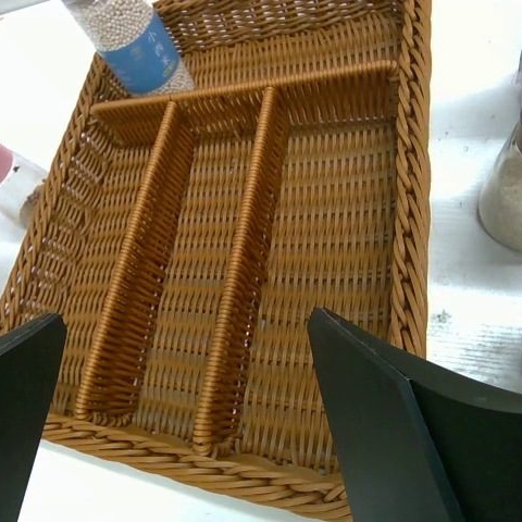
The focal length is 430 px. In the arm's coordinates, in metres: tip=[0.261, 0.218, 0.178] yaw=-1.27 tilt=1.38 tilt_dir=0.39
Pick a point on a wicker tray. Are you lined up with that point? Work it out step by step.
Wicker tray: at (245, 201)
Spot straight below the gripper: (290, 396)
Offset right in the image ≈ -0.004 m
Offset up in the image ≈ 0.113 m
Image right, in the arm's axes = (cos(yaw), sin(yaw)) = (cos(-1.27), sin(-1.27)) = (0.296, -0.955)
Image up, in the arm's axes = (-sin(yaw), cos(yaw)) = (0.955, 0.296)
Move = offset right × image right + offset up × image up = -0.004 × (0.296, -0.955) + 0.113 × (0.955, 0.296) = (0.107, 0.037) m
New position = tip + move = (0.261, 0.218) + (0.107, 0.037) = (0.368, 0.255) m
Distance to move = √(0.107² + 0.037²) = 0.113 m
Lined up (within 0.02 m)? 0.113 ≥ 0.02, so no
